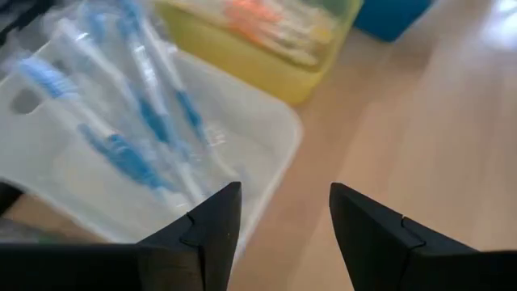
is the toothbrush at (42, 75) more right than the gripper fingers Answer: no
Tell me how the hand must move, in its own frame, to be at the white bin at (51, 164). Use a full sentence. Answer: Measured from the fingertips in the tool frame, the white bin at (51, 164) lies 19.5 centimetres left, 3.6 centimetres down and 11.2 centimetres forward.
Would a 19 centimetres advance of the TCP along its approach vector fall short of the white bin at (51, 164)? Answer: no
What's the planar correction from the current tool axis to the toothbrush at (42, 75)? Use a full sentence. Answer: The in-plane displacement from the gripper axis to the toothbrush at (42, 75) amounts to 14.5 centimetres left and 4.3 centimetres up.
